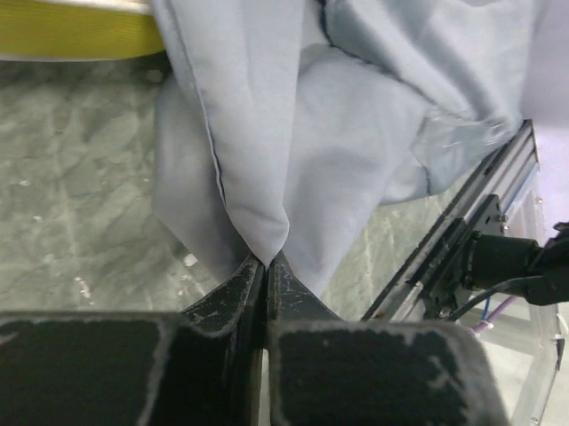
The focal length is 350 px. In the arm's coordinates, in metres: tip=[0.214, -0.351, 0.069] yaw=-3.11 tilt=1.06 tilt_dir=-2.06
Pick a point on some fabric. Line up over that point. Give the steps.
Fabric: at (307, 115)
Going straight down, the gripper lands at: (215, 248)
Offset right in the picture ≈ 0.052 m
Offset up in the picture ≈ 0.078 m
Picture right, in the arm's axes = (cos(yaw), sin(yaw)) = (cos(-3.11), sin(-3.11)) = (-1.000, -0.032)
Picture up, in the arm's axes = (-sin(yaw), cos(yaw)) = (0.032, -1.000)
Move = offset right × picture right + offset up × picture up = 0.052 × (-1.000, -0.032) + 0.078 × (0.032, -1.000) = (-0.050, -0.080) m
Target = tip + move = (0.214, -0.351) + (-0.050, -0.080) = (0.164, -0.431) m
Length of the move = √((-0.050)² + (-0.080)²) = 0.094 m
Already lined up (within 0.02 m)? 0.094 ≥ 0.02, so no
